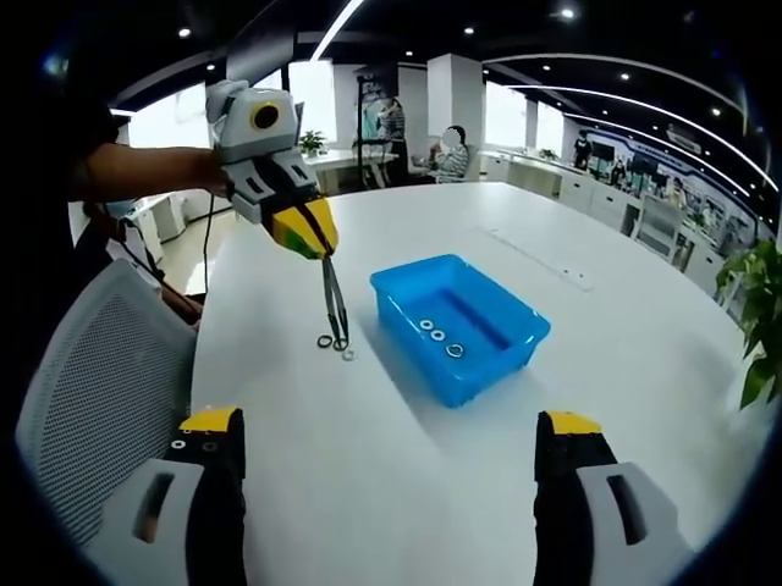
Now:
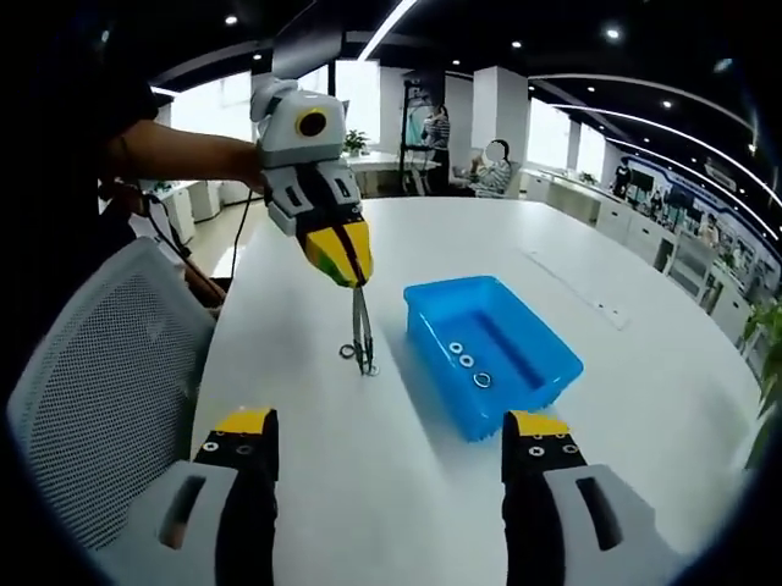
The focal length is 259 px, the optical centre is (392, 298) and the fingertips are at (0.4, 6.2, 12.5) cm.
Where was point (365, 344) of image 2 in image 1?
[339, 316]
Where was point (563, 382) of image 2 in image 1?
[533, 343]
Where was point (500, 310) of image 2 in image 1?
[465, 286]
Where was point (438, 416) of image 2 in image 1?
[417, 389]
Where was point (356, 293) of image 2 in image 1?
[325, 265]
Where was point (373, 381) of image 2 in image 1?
[351, 365]
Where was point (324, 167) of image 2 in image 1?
[280, 157]
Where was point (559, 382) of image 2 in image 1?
[529, 344]
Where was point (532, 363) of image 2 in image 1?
[500, 329]
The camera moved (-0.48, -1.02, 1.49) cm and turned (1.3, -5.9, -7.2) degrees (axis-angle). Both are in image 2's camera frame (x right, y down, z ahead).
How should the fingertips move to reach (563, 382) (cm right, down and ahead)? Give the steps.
Match in image 1: (533, 343)
Lens distortion: too large to triangulate
Depth by eye ≈ 17.0 cm
Right of the camera ≈ 14.1 cm
Down from the camera ≈ 6.9 cm
From the fingertips = (right, down, depth) − fingertips = (14.1, 6.9, 17.0) − (0.4, 6.2, 12.5) = (13.7, 0.7, 4.5) cm
Between the fingers? no
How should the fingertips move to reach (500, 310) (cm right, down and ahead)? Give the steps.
Match in image 1: (465, 286)
Lens distortion: small
Without the rotation = (465, 286) rotated by (-1.3, 5.9, 7.2) degrees = (495, 303)
Disparity in y = 303 − 310 = -7 px, too small to triangulate
Depth by eye ≈ 29.2 cm
Right of the camera ≈ 13.0 cm
Down from the camera ≈ 1.5 cm
From the fingertips = (right, down, depth) − fingertips = (13.0, 1.5, 29.2) − (0.4, 6.2, 12.5) = (12.6, -4.7, 16.7) cm
Between the fingers? no
